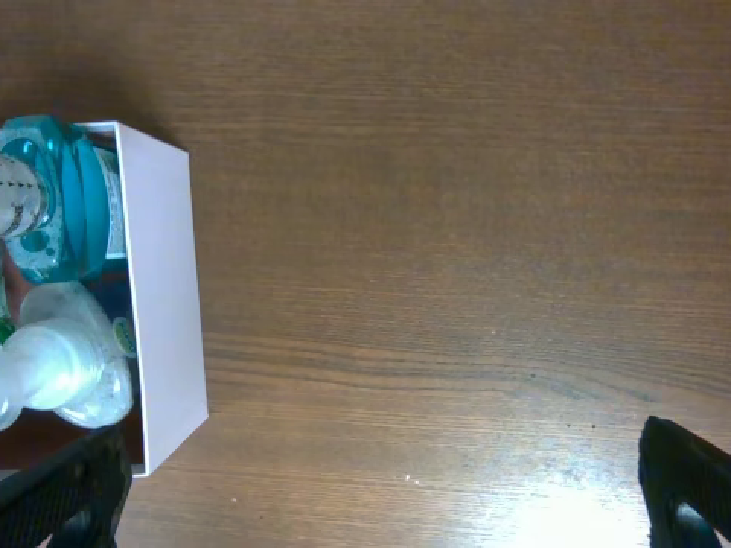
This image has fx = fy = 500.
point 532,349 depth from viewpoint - 34.6 cm
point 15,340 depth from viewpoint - 22.3 cm
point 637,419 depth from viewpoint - 34.7 cm
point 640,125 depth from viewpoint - 33.2 cm
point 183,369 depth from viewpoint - 31.8 cm
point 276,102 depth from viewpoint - 34.1 cm
